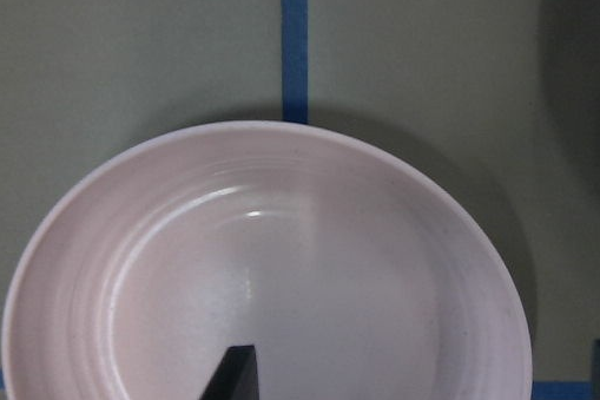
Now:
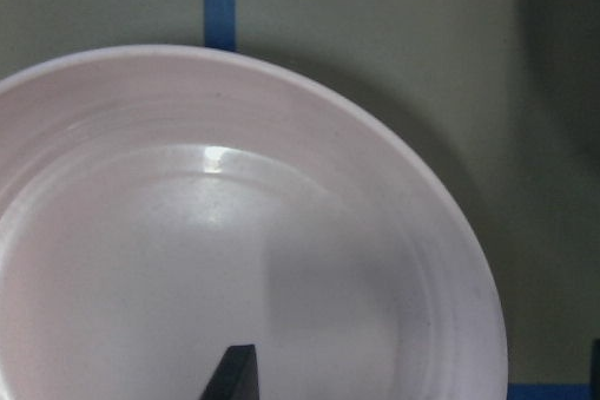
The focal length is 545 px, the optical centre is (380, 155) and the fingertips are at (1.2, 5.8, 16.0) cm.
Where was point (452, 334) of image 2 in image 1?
[485, 342]
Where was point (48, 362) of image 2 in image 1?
[153, 362]
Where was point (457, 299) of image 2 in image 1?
[490, 314]
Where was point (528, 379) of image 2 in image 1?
[550, 377]
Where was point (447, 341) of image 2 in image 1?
[481, 347]
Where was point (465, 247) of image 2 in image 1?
[496, 272]
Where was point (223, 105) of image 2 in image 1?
[300, 160]
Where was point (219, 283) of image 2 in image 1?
[293, 301]
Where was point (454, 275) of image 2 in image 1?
[487, 295]
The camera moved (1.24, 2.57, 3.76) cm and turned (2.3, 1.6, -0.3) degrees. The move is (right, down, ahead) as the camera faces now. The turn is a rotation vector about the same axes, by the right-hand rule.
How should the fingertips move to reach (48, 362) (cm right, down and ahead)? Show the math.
In image 1: (153, 362)
Lens distortion: small
With the camera's turn undone = (153, 362) rotated by (-2.3, -1.6, 0.3) degrees = (130, 389)
Parallax in x = 130 - 48 = 82 px
Pixels from centre = 130 - 380 = -250 px
Depth = (focal length · move right - pixels from centre · move ahead) / parallax = (545 · 1.24 - (-250) · 3.76) / 82 = (675.8 - (-940)) / 82 = 1615.8 / 82 = 19.7 cm
Right of the camera = (x - centre x) · depth / focal length = (48 - 380) · 19.7 / 545 = -12.0 cm
Down from the camera = (y - centre y) · depth / focal length = (362 - 155) · 19.7 / 545 = 7.5 cm
From the fingertips = (right, down, depth) - fingertips = (-12.0, 7.5, 19.7) - (1.2, 5.8, 16.0) = (-13.2, 1.7, 3.7) cm
Between the fingers? no
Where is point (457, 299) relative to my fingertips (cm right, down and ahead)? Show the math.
In image 1: (490, 314)
Lens distortion: small
With the camera's turn undone = (490, 314) rotated by (-2.3, -1.6, 0.3) degrees = (475, 338)
Parallax in y = 338 - 299 = 39 px
Pixels from centre = 338 - 155 = 183 px
Depth = (focal length · move down - pixels from centre · move ahead) / parallax = (545 · 2.57 - 183 · 3.76) / 39 = (1400.65 - 688.08) / 39 = 712.57 / 39 = 18.3 cm
Right of the camera = (x - centre x) · depth / focal length = (457 - 380) · 18.3 / 545 = 2.6 cm
Down from the camera = (y - centre y) · depth / focal length = (299 - 155) · 18.3 / 545 = 4.8 cm
From the fingertips = (right, down, depth) - fingertips = (2.6, 4.8, 18.3) - (1.2, 5.8, 16.0) = (1.4, -1.0, 2.3) cm
Between the fingers? no
